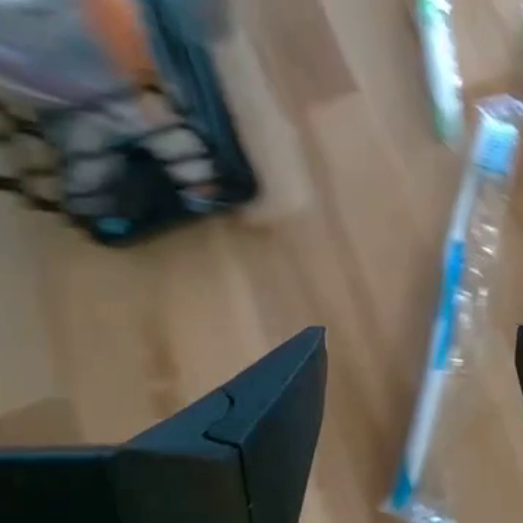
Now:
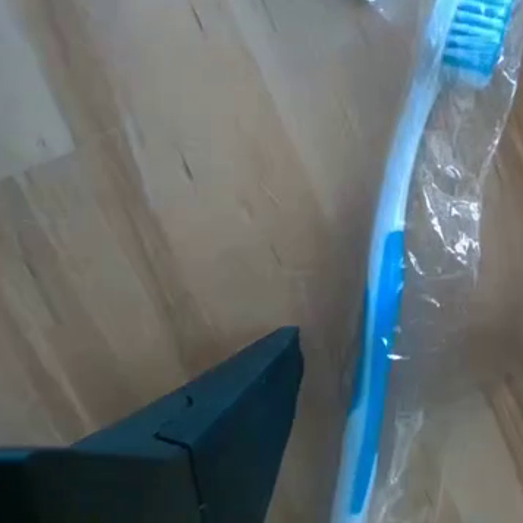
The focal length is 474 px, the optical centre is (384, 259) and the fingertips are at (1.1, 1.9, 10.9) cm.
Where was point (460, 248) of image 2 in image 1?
[489, 249]
